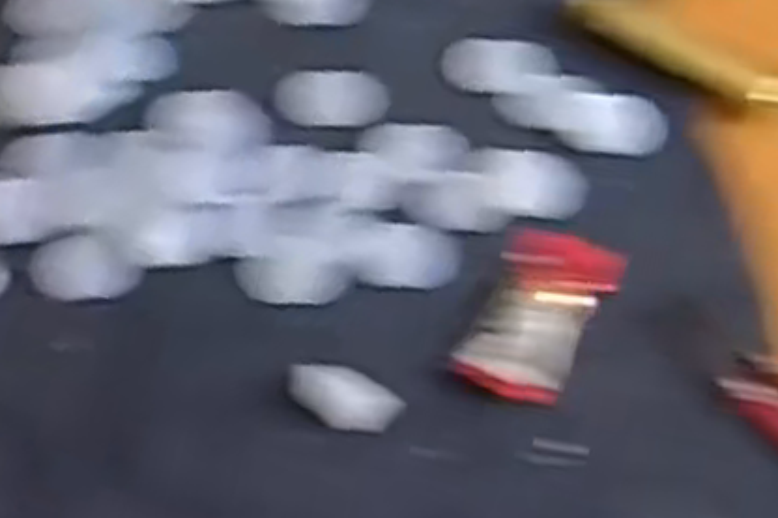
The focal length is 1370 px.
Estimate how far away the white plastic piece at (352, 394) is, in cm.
44.6
